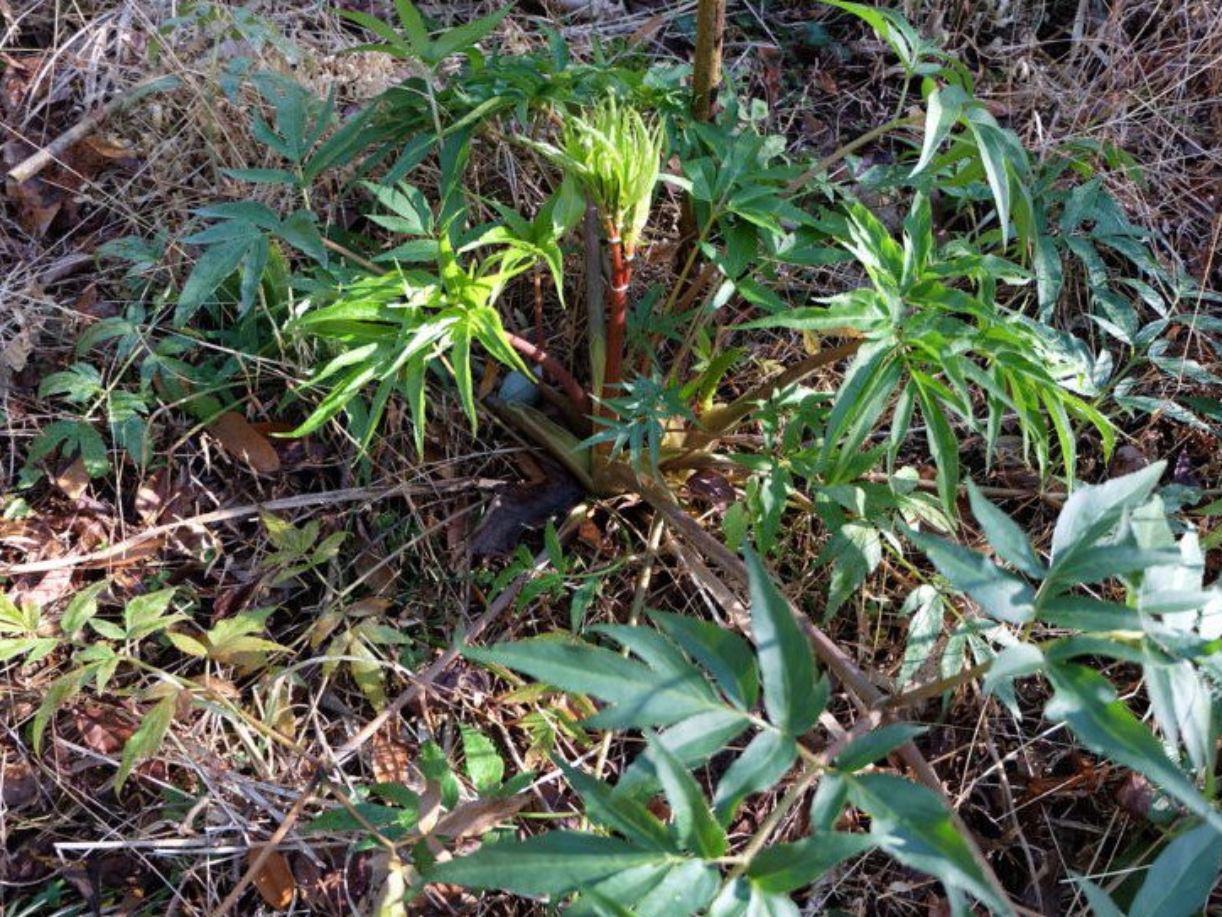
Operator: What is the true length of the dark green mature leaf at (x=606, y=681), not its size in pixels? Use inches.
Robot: 4.6
